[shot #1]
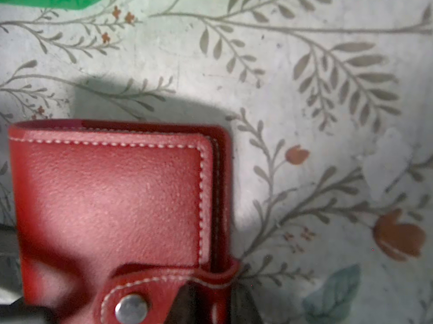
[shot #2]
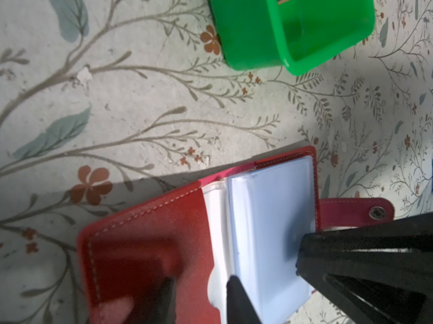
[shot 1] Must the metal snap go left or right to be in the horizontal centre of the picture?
Right
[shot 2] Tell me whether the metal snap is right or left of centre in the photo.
Right
